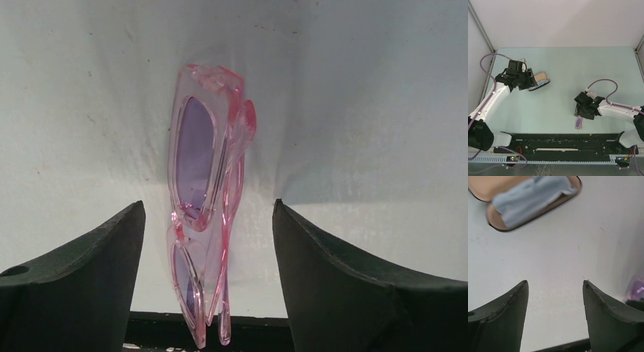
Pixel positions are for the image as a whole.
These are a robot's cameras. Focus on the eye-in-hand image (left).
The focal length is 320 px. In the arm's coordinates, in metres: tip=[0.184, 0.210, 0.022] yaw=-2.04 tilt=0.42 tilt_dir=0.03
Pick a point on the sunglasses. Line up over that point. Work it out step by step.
Sunglasses: pixel (205, 161)
Where the gripper would land: (212, 199)
Offset right in the picture ~ -0.004 m
Offset up in the picture ~ 0.021 m
Picture right, in the arm's axes = (cos(yaw), sin(yaw)) = (cos(-2.04), sin(-2.04)) = (-0.452, -0.892)
Picture up, in the arm's axes = (-sin(yaw), cos(yaw)) = (0.892, -0.452)
Move = offset right * picture right + offset up * picture up = -0.004 * (-0.452, -0.892) + 0.021 * (0.892, -0.452) = (0.021, -0.006) m
Target = tip + move = (0.184, 0.210) + (0.021, -0.006) = (0.205, 0.204) m
Distance to move = sqrt(0.021**2 + (-0.006)**2) = 0.022 m
Lined up before the move (within 0.02 m)? 0.022 >= 0.02, so no
